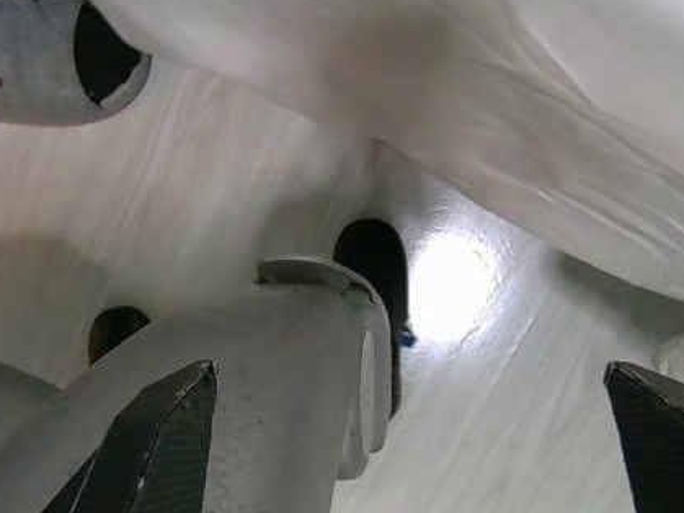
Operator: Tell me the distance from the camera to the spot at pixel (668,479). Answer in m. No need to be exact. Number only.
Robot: 0.09
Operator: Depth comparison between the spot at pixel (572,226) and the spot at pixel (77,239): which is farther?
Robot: spot at pixel (77,239)
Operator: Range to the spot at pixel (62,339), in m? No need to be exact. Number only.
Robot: 0.65
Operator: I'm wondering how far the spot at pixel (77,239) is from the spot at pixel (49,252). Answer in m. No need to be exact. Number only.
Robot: 0.03
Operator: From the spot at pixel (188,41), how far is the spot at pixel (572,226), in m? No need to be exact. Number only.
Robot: 0.20
